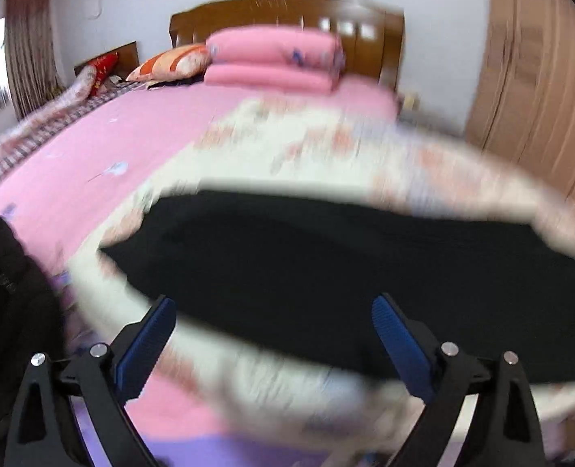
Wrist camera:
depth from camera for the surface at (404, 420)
6.0 in
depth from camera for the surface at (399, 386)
6.7 in
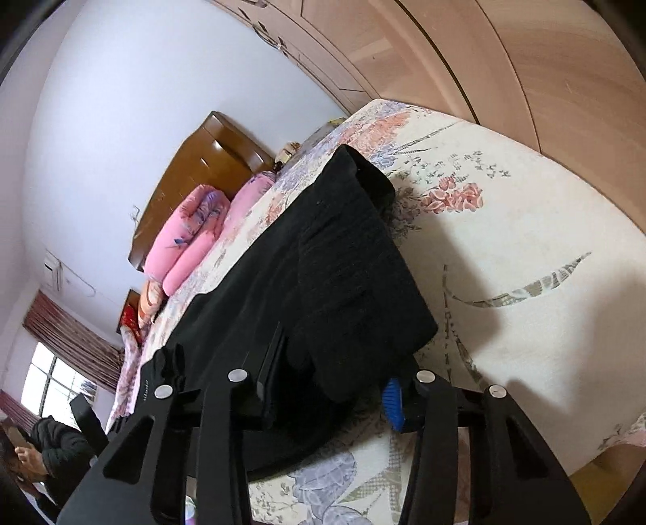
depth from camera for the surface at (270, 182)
55.4 in
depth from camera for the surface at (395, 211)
7.2 in
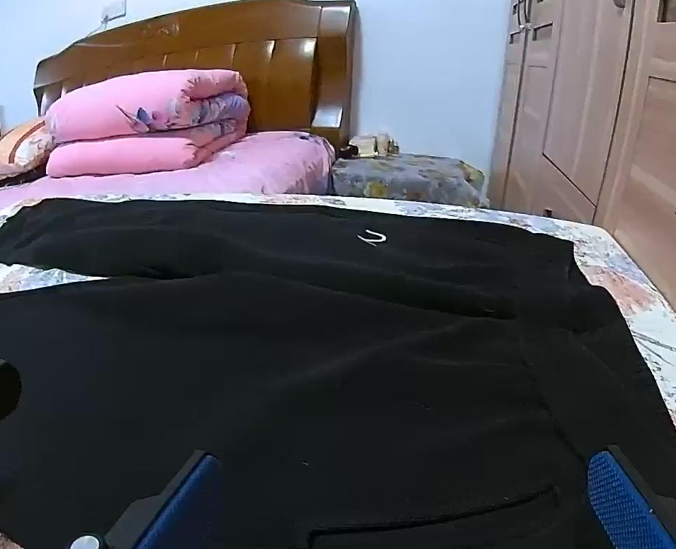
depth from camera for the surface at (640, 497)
2.7 in
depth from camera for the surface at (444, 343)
10.8 in
